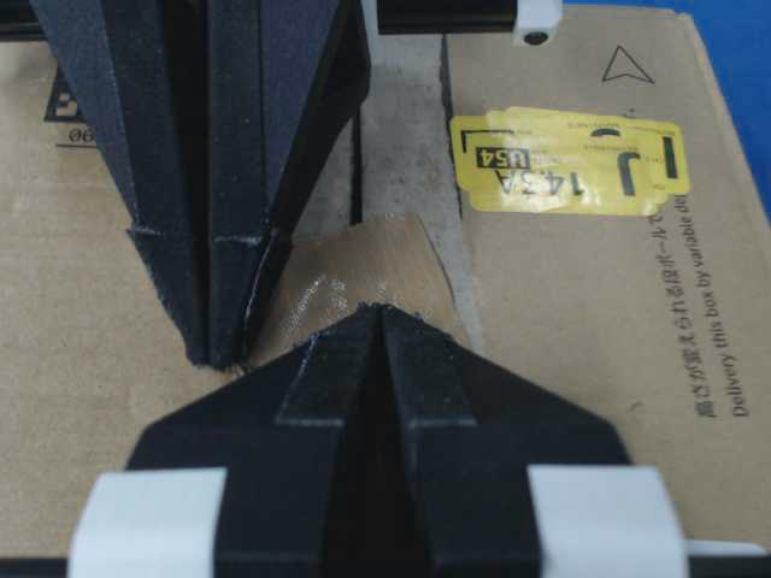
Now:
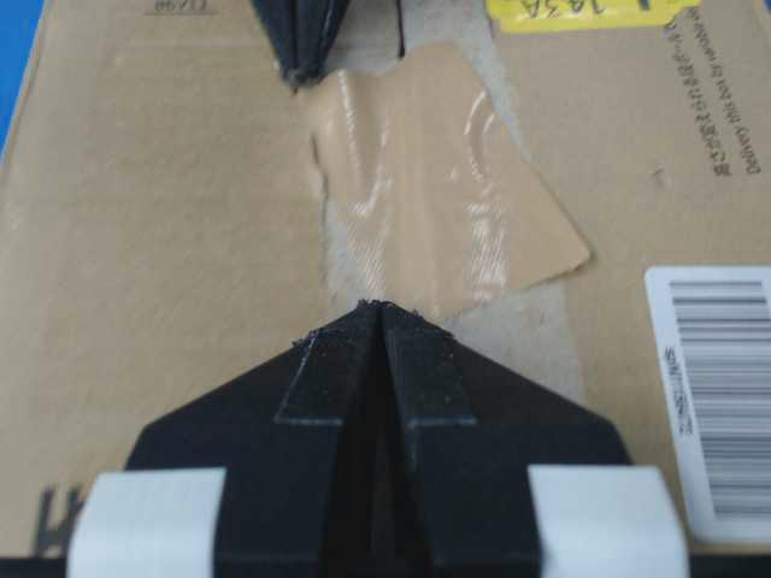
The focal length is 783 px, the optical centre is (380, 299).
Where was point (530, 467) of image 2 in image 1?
on the gripper
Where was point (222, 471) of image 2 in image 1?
on the gripper
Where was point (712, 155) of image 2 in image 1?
[694, 390]
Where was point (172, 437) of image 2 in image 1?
on the gripper
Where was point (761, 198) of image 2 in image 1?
[749, 450]
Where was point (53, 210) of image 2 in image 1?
out of view
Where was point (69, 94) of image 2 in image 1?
out of view
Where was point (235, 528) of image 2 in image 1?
on the gripper
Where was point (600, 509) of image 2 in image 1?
on the gripper
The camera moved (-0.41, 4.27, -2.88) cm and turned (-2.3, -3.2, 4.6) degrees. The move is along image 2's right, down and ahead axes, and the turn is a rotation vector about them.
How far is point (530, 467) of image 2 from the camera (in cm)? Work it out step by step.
In image 1: it moves with the camera, so can't triangulate
Depth ~ 8.6 cm
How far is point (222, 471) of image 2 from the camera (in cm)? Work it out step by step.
In image 1: it moves with the camera, so can't triangulate
Depth ~ 8.6 cm
